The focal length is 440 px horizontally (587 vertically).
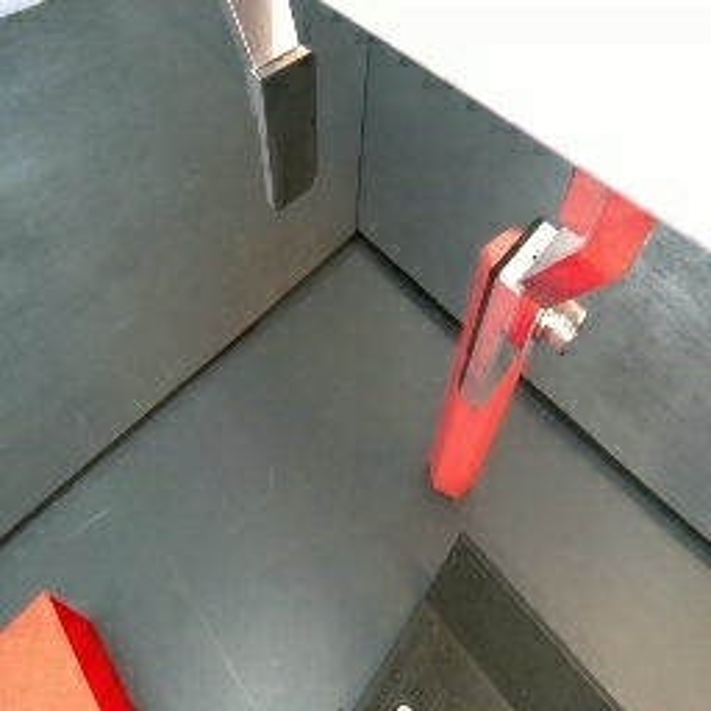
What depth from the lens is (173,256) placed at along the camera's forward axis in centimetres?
32.3

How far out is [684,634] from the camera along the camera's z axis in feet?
0.848

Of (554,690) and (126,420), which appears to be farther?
(126,420)

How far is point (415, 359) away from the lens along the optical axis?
35.2 centimetres

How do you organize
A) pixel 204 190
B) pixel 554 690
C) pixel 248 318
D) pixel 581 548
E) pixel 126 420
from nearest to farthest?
pixel 554 690, pixel 581 548, pixel 126 420, pixel 204 190, pixel 248 318

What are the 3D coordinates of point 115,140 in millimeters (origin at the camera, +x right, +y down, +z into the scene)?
(-162, -114, 301)

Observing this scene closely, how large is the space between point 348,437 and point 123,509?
15.8 centimetres

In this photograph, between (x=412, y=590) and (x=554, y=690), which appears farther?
(x=412, y=590)

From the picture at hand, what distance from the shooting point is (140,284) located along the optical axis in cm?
31.3

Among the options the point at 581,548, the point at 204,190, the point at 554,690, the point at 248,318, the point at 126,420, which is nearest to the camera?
the point at 554,690

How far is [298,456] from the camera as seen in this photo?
31.1 cm

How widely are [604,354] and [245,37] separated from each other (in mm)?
287

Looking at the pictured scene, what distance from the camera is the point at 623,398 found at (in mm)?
297

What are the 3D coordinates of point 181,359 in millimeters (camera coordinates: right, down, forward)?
(-126, 1, 330)

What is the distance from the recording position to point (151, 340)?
0.318 meters

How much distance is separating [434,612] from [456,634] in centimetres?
1.5

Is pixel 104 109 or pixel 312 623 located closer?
pixel 312 623

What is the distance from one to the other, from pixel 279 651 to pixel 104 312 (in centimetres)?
20.6

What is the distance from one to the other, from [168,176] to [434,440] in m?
0.239

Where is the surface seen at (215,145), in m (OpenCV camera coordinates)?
(-0.102, -0.124, 0.335)

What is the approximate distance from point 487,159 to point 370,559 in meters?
0.247

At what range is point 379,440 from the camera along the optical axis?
318 millimetres

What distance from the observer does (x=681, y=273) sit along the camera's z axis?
0.929 feet
